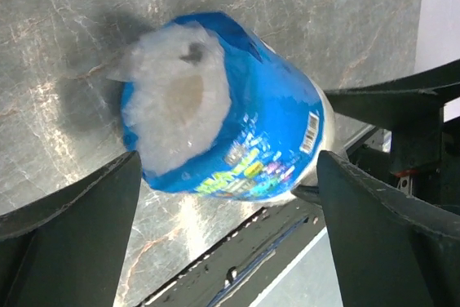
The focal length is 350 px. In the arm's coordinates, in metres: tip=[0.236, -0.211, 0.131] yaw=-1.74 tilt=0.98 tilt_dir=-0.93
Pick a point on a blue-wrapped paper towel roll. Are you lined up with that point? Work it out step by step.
Blue-wrapped paper towel roll: pixel (228, 113)
Spot straight below the gripper: (134, 124)
Gap right in the picture ≈ 0.026 m
Gap up in the picture ≈ 0.010 m
Picture right, in the arm's axes = (cos(yaw), sin(yaw)) = (cos(-1.74), sin(-1.74)) = (-0.168, -0.986)
Picture up, in the arm's axes = (-sin(yaw), cos(yaw)) = (0.986, -0.168)
Move = gap right × picture right + gap up × picture up = 0.026 × (-0.168, -0.986) + 0.010 × (0.986, -0.168) = (0.005, -0.027) m
Target = tip + move = (0.236, -0.211) + (0.005, -0.027) = (0.241, -0.238) m
Distance to move = √(0.005² + (-0.027)²) = 0.027 m
Lined up (within 0.02 m)? 0.027 ≥ 0.02, so no
